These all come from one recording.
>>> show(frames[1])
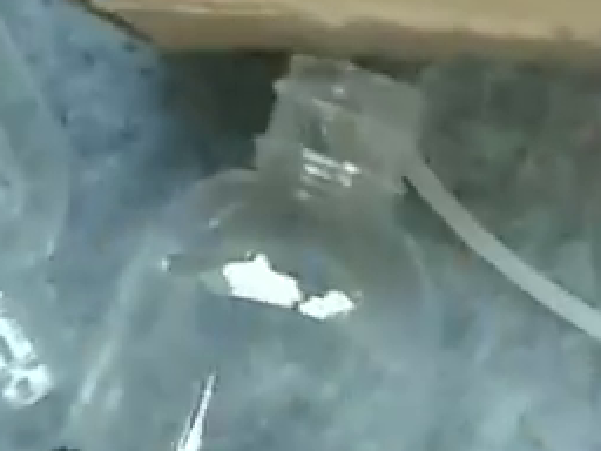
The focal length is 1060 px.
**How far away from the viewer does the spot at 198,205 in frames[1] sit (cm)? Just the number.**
15.2

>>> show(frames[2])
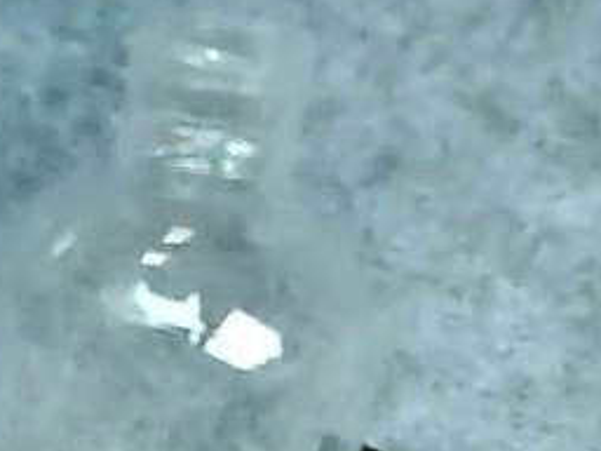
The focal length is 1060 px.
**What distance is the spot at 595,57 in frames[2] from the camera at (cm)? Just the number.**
11.8

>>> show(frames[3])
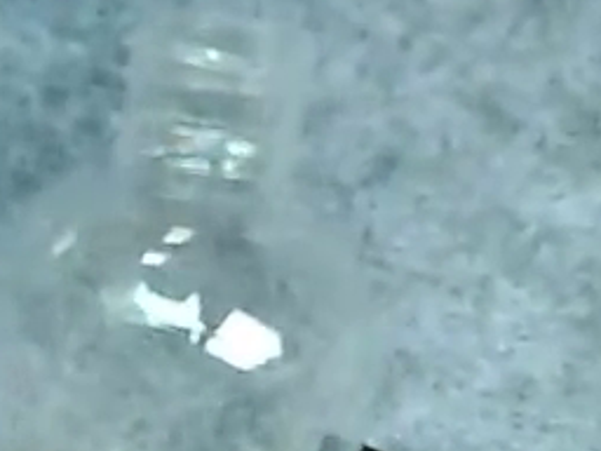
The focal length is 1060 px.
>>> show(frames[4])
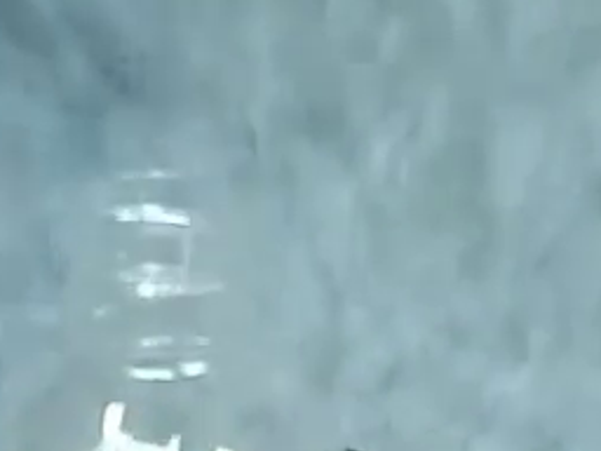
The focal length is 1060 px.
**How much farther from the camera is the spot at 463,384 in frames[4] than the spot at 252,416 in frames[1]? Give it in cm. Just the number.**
3.5

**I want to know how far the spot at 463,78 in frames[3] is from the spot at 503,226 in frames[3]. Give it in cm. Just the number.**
1.8

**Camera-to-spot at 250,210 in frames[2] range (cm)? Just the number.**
12.0

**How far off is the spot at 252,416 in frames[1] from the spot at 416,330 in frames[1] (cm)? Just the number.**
2.7

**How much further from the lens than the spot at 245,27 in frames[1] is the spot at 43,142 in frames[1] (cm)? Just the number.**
3.3

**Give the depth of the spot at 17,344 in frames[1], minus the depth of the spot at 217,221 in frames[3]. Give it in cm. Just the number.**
4.1

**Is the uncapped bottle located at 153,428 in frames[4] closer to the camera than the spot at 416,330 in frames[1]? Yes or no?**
No

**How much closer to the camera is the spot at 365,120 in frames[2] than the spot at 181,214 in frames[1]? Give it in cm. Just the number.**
3.4

